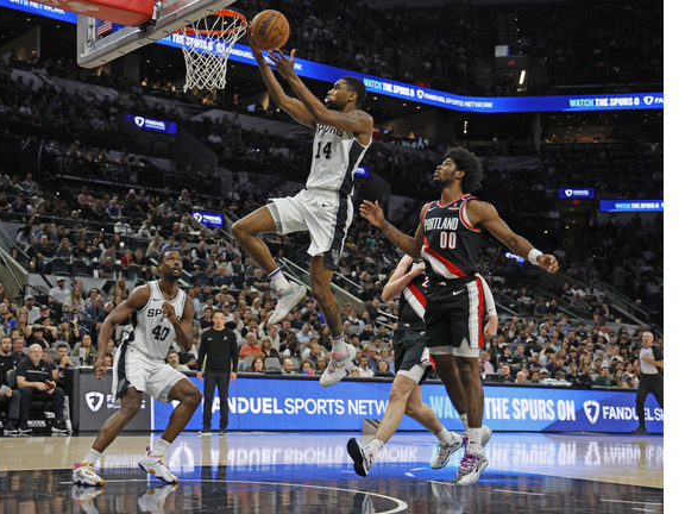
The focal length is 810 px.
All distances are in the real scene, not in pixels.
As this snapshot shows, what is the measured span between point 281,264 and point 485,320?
226 inches

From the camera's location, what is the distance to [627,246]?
33.1 m

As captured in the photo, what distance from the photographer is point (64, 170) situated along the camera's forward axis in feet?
74.2

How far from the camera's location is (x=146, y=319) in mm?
7061

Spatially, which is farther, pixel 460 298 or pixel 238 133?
pixel 238 133

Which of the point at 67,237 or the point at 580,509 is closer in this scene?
the point at 580,509

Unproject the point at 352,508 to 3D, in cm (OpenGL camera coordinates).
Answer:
(7, -170, -547)

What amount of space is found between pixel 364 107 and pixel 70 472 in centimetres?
3075

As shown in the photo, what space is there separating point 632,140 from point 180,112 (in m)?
19.7

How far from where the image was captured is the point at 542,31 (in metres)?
38.3

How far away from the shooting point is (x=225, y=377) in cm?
1249

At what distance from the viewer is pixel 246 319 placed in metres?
15.8

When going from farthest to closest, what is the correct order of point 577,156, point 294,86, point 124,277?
point 577,156
point 124,277
point 294,86

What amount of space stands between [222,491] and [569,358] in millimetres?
14870

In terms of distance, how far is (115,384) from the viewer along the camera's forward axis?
6.89m

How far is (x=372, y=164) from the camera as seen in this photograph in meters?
32.8

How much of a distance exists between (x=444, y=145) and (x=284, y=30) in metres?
31.6

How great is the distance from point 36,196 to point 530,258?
1626 centimetres

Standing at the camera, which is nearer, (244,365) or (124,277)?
(244,365)

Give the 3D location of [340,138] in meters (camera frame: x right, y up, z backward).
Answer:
(-0.01, 0.89, -6.13)

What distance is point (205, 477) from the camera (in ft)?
23.2

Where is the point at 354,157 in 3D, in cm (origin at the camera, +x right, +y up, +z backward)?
(10, 77, -627)

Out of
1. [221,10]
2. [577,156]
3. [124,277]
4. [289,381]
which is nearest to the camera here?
[221,10]
